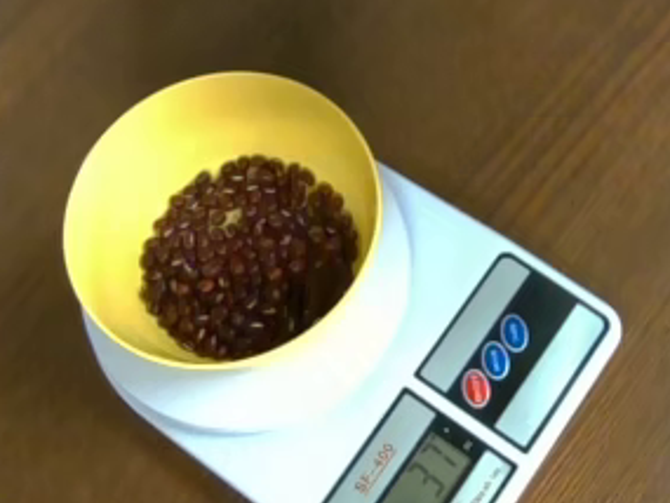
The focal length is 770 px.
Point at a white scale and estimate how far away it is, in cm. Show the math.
Location: (379, 440)
Edge pixels: (246, 494), (441, 203)
Size in the image = √((441 − 246)² + (494 − 203)²) = 350 px
True size ≈ 15.0 cm
Distance from the camera = focal length × true size / size in the image = 770 × 15.0 / 350 = 33.0 cm
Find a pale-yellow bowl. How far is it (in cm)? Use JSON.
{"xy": [224, 116], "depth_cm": 31.2}
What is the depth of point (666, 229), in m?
0.351
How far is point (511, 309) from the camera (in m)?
0.326
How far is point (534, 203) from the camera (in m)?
0.361
